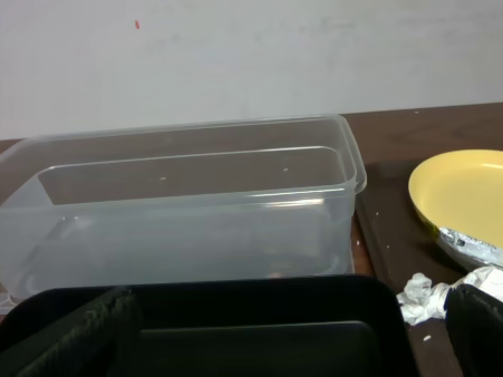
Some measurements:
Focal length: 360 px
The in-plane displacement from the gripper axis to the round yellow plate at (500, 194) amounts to 223 millimeters to the right and 113 millimeters down.
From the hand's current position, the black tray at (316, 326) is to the right.
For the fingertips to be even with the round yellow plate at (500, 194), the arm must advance 266 millimeters.
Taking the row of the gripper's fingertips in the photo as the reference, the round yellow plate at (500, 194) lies above it.
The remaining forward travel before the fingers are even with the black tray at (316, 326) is 121 millimeters.
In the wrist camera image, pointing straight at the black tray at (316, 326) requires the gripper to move down.
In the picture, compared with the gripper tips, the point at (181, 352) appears lower.
